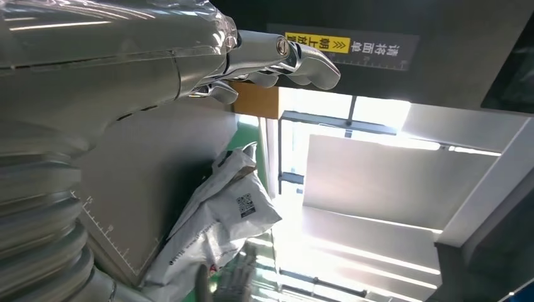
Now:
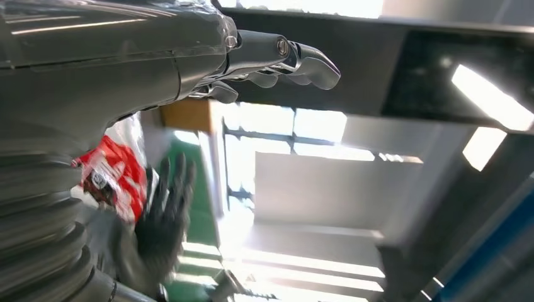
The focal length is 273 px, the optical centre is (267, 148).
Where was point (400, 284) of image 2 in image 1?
[457, 285]
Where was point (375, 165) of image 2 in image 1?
[439, 156]
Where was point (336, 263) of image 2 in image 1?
[387, 255]
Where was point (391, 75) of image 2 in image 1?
[503, 62]
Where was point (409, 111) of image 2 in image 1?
[521, 105]
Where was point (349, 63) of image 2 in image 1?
[449, 48]
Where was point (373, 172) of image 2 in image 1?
[437, 163]
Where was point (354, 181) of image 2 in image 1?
[414, 172]
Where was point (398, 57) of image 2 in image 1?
[517, 39]
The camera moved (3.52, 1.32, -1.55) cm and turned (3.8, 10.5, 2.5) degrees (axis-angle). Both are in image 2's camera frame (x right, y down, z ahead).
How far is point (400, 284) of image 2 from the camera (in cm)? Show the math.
In image 1: (457, 285)
Lens distortion: small
Corrected for the turn = (457, 285) rotated by (-3.8, -10.5, -2.5) degrees = (401, 286)
Disparity in y = 286 − 284 = 2 px, too small to triangulate
Depth ≈ 361.5 cm
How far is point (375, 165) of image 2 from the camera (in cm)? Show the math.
In image 1: (439, 156)
Lens distortion: small
Corrected for the turn = (439, 156) rotated by (-3.8, -10.5, -2.5) degrees = (377, 167)
Disparity in x = 377 − 375 = 2 px, too small to triangulate
Depth ≈ 314.6 cm
